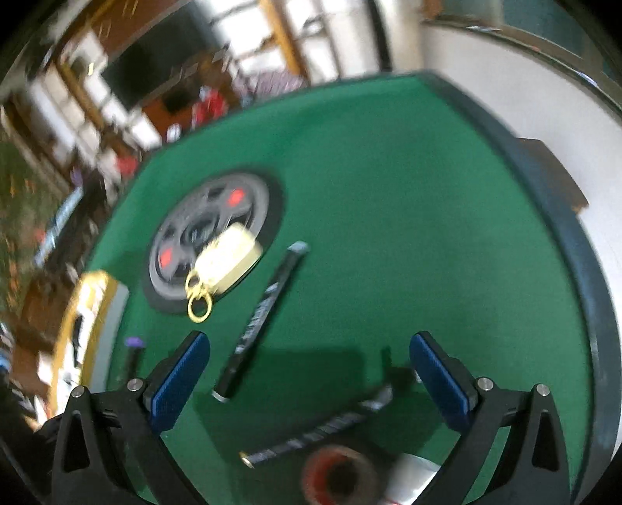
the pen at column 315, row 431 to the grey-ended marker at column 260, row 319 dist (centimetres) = 10
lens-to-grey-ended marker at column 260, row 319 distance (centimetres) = 18
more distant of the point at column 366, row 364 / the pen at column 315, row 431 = point at column 366, row 364
